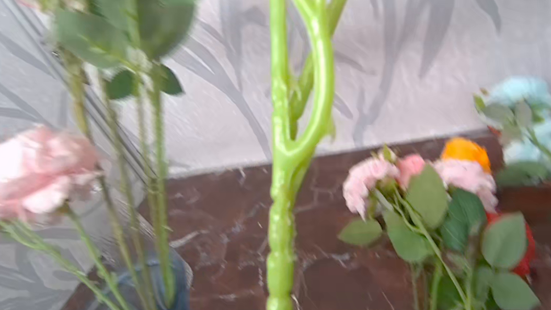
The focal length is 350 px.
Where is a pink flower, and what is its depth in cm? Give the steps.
Position in the image: (43, 171)
Opposite edges: (17, 135), (55, 212)
Apparent size = √((55 - 17)² + (212 - 135)²) = 86 px
Physical size ≈ 5.7 cm
Distance = focal length · physical size / apparent size = 350 · 5.7 / 86 = 23.2 cm
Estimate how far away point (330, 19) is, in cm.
7.9
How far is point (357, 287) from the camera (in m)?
0.439
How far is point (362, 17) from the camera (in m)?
0.543
